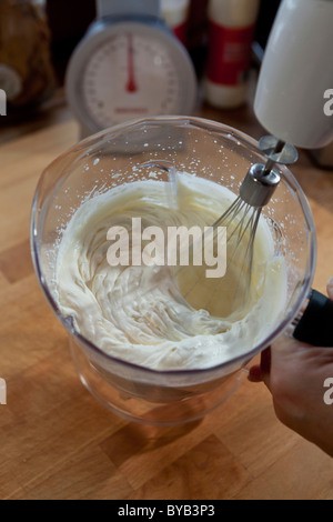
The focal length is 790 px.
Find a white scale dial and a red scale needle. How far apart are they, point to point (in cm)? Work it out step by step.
White scale dial: pixel (130, 76), depth ~ 85.2 cm
Red scale needle: pixel (131, 67), depth ~ 84.3 cm
Difference in the image plane ~ 0.8 cm
Depth difference = 85.2 - 84.3 = 0.9 cm
Straight-line distance = sqrt(difference in the image plane**2 + depth difference**2) = sqrt(0.8**2 + 0.9**2) = 1.2 cm
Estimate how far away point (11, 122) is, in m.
0.92
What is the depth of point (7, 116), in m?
0.92
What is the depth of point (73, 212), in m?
0.68
